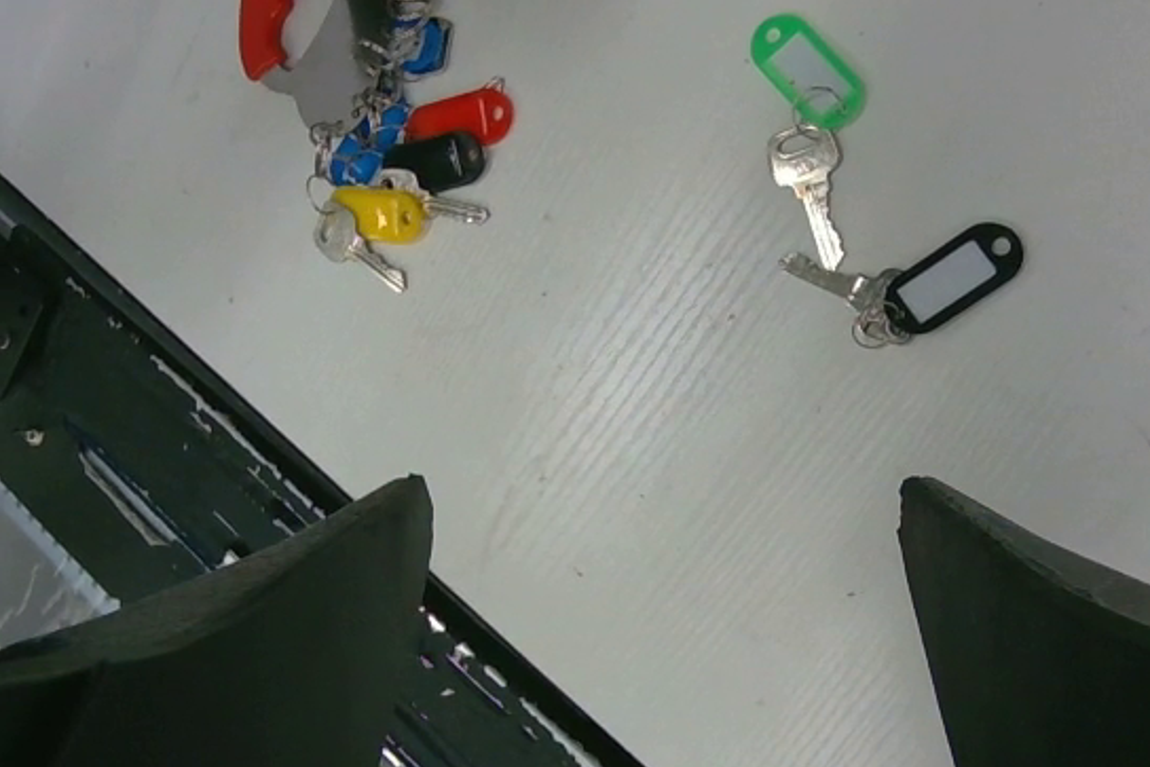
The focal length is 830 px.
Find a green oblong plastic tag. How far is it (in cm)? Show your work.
Position in the image: (806, 91)
Opposite edges: (783, 95), (831, 47)
Apparent size = √((831 − 783)² + (95 − 47)²) = 68 px
Physical size ≈ 2.3 cm
Distance = focal length × physical size ÷ apparent size = 830 × 2.3 ÷ 68 = 28.1 cm
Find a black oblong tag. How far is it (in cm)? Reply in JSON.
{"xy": [946, 282], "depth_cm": 27.3}
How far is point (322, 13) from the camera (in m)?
0.355
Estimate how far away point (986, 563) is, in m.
0.109
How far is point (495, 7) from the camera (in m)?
0.328
